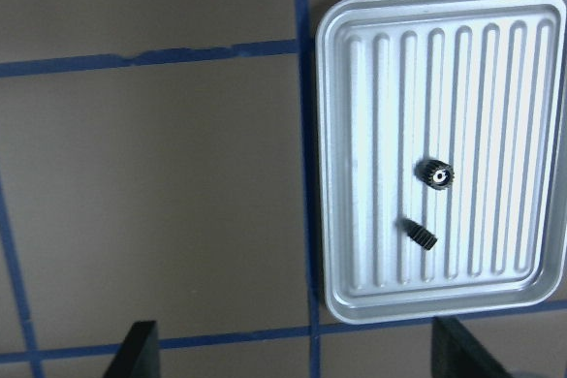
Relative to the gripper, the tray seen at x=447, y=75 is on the right.
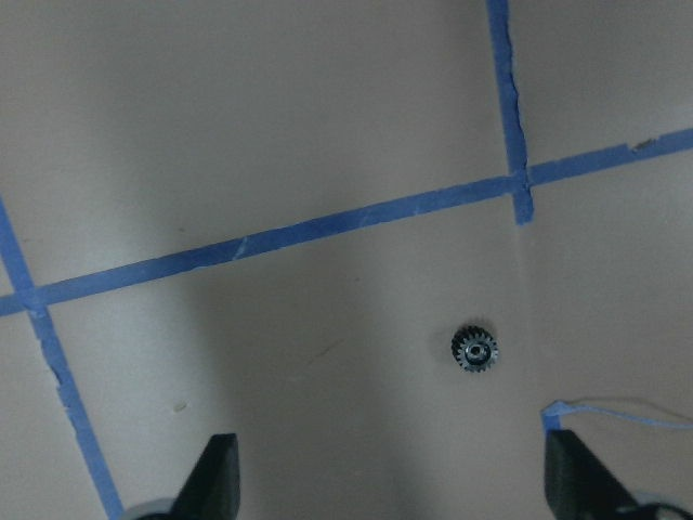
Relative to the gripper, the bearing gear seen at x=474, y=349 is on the right.
